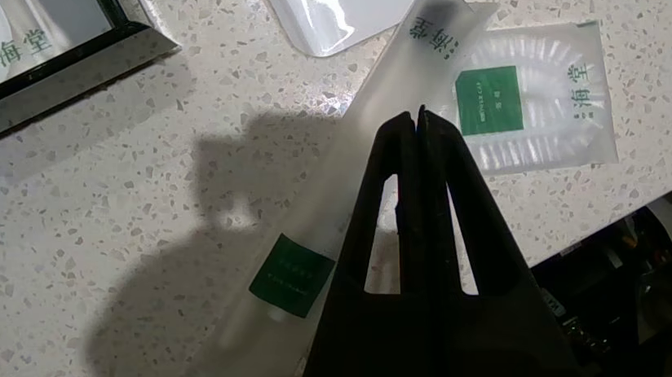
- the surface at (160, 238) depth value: 24.4 centimetres.
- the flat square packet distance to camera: 23.8 centimetres.
